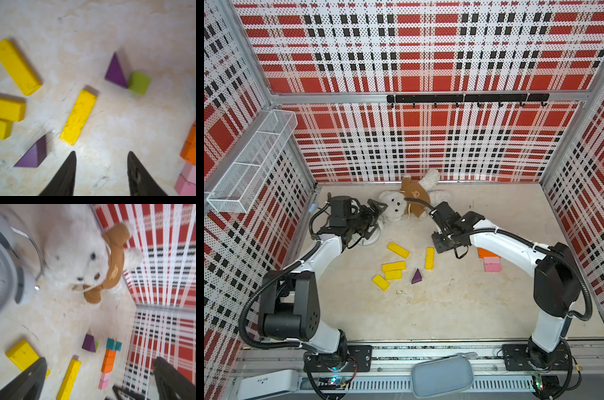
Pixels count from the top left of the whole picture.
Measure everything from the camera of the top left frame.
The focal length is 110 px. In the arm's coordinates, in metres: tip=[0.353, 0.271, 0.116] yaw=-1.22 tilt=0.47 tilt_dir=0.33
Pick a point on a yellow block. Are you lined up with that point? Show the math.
Yellow block: at (78, 117)
Going straight down, the gripper lands at: (98, 126)
Gap right in the picture ≈ -0.036 m
Gap up in the picture ≈ 0.019 m
Picture right, in the arm's axes = (cos(yaw), sin(yaw)) = (cos(-1.22), sin(-1.22)) = (0.344, -0.939)
Picture up, in the arm's axes = (-sin(yaw), cos(yaw)) = (0.939, 0.344)
Move = gap right × picture right + gap up × picture up = -0.036 × (0.344, -0.939) + 0.019 × (0.939, 0.344) = (0.005, 0.040) m
Target = tip + move = (0.353, 0.271) + (0.005, 0.040) = (0.358, 0.311) m
Length of the move = √(0.005² + 0.040²) = 0.040 m
Lined up (within 0.02 m)? 0.040 ≥ 0.02, so no
